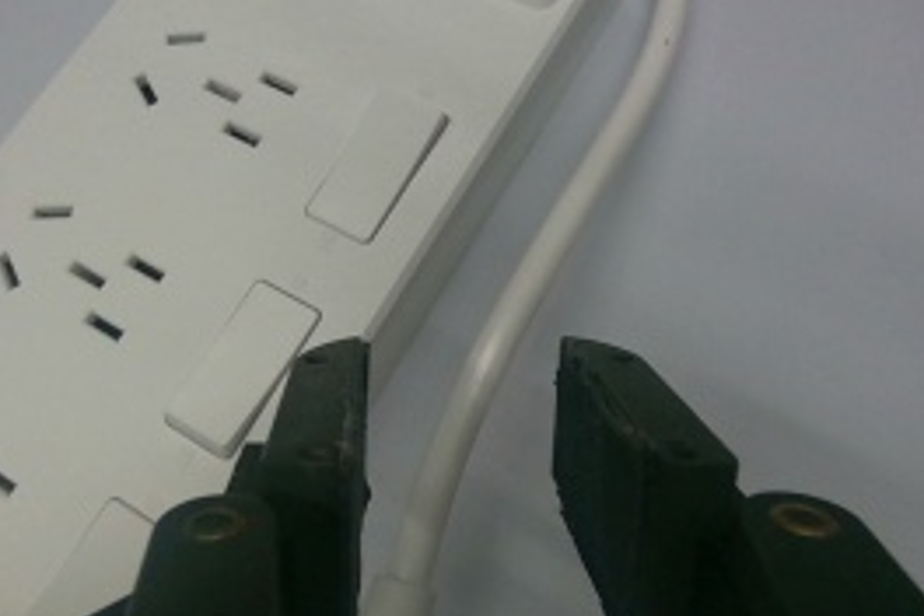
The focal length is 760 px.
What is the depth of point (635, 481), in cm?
7.5
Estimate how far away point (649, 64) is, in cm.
15.4
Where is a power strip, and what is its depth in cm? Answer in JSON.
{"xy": [222, 208], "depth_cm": 13.9}
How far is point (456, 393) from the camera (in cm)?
12.6
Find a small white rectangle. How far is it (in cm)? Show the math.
Pixel: (264, 334)
Edges: (195, 438), (289, 298)
Apparent span = sqrt((289 - 195)^2 + (438 - 298)^2) = 169 px
True span ≈ 2.8 cm
Distance from the camera = focal length * true span / apparent span = 760 * 2.8 / 169 = 12.6 cm
